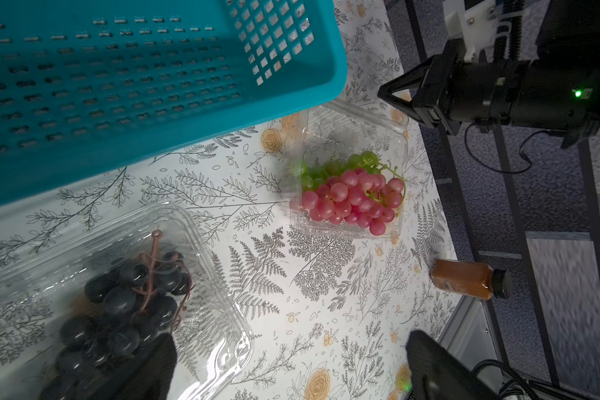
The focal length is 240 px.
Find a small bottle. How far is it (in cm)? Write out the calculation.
Location: (479, 281)
Edges: (467, 294), (475, 262)
Size in the image = √((475 − 467)² + (294 − 262)²) = 33 px
Actual size ≈ 5.2 cm
Distance from the camera = focal length × actual size / size in the image = 240 × 5.2 / 33 = 37.8 cm
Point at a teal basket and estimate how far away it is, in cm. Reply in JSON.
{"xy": [87, 82], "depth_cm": 18.6}
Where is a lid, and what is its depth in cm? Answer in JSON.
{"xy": [500, 275], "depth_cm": 36.9}
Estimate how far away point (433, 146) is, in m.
0.516
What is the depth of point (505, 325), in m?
0.567
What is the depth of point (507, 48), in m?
0.262
